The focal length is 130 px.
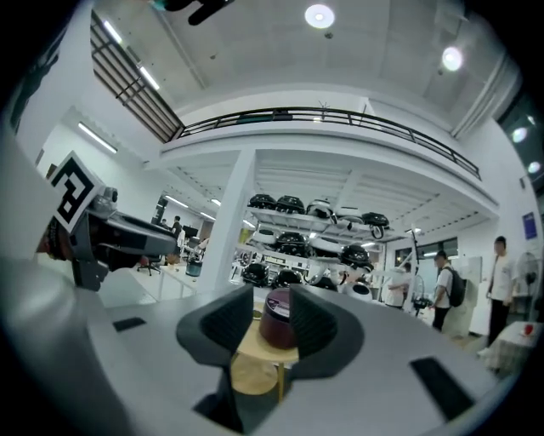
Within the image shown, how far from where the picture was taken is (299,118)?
1886 mm

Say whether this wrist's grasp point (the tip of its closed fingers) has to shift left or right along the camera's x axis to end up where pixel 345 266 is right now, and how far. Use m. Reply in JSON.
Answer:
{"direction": "right", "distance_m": 0.685}

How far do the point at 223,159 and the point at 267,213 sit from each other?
4.104 ft

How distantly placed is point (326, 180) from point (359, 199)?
95.5 centimetres

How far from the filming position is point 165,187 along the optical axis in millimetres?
3719

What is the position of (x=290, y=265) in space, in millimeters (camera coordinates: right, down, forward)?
(842, 2154, 5866)

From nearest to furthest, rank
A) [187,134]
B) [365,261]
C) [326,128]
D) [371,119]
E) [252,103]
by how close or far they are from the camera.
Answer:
1. [365,261]
2. [326,128]
3. [371,119]
4. [187,134]
5. [252,103]

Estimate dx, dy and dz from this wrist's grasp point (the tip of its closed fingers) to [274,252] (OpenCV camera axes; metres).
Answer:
(0.023, 0.269, 1.133)

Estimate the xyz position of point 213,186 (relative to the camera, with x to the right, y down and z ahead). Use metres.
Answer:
(-1.680, -0.940, 3.431)

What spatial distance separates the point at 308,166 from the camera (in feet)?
6.70

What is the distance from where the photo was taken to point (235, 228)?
53.63 inches

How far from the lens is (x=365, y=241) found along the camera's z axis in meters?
1.62

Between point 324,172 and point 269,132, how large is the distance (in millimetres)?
1139

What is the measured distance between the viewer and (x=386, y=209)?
2519 mm

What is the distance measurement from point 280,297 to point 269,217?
1.16m

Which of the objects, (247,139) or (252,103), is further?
(252,103)

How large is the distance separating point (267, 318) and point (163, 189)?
476.3 cm

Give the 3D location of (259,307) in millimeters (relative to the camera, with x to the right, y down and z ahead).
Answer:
(-93, 640, 827)

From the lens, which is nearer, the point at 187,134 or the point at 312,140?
the point at 312,140

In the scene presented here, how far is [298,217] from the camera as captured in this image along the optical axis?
129.1 centimetres

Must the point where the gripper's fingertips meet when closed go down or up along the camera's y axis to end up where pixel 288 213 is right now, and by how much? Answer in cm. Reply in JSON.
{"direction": "up", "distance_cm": 11.9}

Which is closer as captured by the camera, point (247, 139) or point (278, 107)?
point (247, 139)

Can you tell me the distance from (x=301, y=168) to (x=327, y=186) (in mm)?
699

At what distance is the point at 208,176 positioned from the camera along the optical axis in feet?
9.68

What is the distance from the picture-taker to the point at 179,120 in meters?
2.50

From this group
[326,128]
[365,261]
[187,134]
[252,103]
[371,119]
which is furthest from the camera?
[252,103]

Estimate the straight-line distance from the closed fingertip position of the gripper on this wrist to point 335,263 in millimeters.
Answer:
1195
